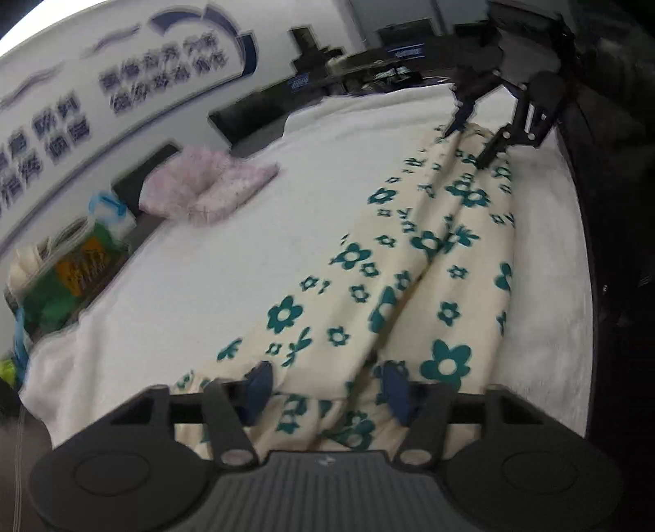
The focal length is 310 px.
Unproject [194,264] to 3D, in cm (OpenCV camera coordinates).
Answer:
(-18.3, -4.4, 39.1)

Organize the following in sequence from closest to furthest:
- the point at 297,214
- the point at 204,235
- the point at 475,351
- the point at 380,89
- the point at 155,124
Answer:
the point at 475,351 < the point at 297,214 < the point at 204,235 < the point at 380,89 < the point at 155,124

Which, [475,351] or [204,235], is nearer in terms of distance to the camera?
[475,351]

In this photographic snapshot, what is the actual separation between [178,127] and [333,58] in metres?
1.79

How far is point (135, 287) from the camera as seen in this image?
1.393 feet

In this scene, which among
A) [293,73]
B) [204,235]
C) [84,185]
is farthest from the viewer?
[293,73]

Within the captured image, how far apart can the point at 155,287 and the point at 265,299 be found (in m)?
0.23

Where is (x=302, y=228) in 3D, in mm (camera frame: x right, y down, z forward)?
(-28, -79, 346)

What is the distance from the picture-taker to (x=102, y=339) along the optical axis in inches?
13.11

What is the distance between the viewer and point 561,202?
8.73 inches

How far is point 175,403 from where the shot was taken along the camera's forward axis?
0.268 feet

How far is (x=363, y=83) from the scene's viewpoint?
91.4 centimetres

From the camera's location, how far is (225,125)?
4.865 feet

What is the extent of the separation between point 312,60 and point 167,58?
4.839ft

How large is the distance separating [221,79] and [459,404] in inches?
135.94

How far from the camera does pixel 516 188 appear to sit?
259 millimetres

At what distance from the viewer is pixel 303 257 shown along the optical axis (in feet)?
0.99

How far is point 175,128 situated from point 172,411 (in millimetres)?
2972

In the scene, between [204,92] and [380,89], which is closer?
[380,89]

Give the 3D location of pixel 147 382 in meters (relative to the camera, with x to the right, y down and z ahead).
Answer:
(-0.175, 0.084, 0.252)

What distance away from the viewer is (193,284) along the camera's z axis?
351 millimetres

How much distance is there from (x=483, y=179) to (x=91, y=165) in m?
2.67

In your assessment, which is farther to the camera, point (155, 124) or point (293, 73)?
point (293, 73)
